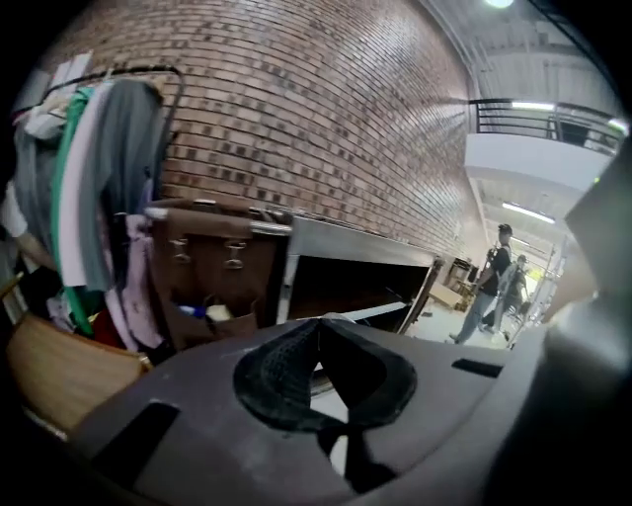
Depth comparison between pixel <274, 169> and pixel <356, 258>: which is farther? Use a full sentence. Between pixel <274, 169> and pixel <356, 258>, the object deeper in the scene is pixel <274, 169>.
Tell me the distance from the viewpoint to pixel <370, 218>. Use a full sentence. The estimated depth of pixel <370, 218> from the camera is 1.043 meters.
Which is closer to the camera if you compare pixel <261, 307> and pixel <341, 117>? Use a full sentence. Comparing pixel <261, 307> and pixel <341, 117>, the smaller distance from the camera belongs to pixel <261, 307>.
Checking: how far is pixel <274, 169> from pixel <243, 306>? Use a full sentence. Taking depth into account, pixel <274, 169> and pixel <243, 306> are 0.638 meters apart.
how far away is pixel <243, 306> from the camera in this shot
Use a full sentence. Along the camera's viewing axis, pixel <243, 306> is 0.318 meters out.
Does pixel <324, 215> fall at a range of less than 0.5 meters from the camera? No
